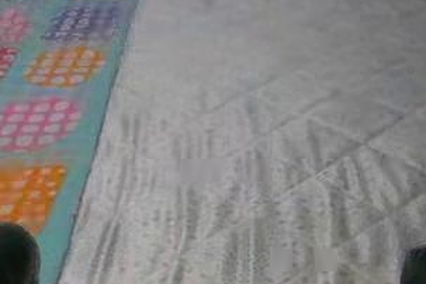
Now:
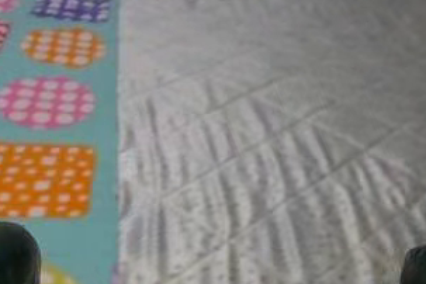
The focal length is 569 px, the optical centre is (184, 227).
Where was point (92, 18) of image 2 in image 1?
[99, 35]
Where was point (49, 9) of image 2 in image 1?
[60, 31]
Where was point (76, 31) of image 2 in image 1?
[80, 50]
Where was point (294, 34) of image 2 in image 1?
[313, 23]
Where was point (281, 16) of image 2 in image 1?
[304, 5]
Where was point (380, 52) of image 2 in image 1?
[411, 30]
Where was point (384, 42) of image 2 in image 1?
[419, 18]
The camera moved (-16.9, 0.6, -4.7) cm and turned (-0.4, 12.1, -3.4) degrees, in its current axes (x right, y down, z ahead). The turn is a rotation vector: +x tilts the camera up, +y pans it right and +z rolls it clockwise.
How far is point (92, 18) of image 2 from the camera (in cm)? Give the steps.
Same point in image 1: (99, 35)
Lens distortion: small
Corrected for the turn = (99, 35) rotated by (0.4, -12.1, 3.4) degrees = (-17, 11)
Parallax in x = -17 - 92 = -109 px
Pixels from centre = -17 - 184 = -201 px
Depth = (focal length * move right - pixels from centre * move ahead) / parallax = (569 * (-16.9) - (-201) * (-4.7)) / (-109) = (-9616.1 - 944.7) / (-109) = -10560.8 / (-109) = 96.9 cm
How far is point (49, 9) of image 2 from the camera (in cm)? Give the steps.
Same point in image 1: (60, 31)
Lens distortion: small
Corrected for the turn = (60, 31) rotated by (0.4, -12.1, 3.4) degrees = (-61, 1)
Parallax in x = -61 - 49 = -110 px
Pixels from centre = -61 - 184 = -245 px
Depth = (focal length * move right - pixels from centre * move ahead) / parallax = (569 * (-16.9) - (-245) * (-4.7)) / (-110) = (-9616.1 - 1151.5) / (-110) = -10767.6 / (-110) = 97.9 cm
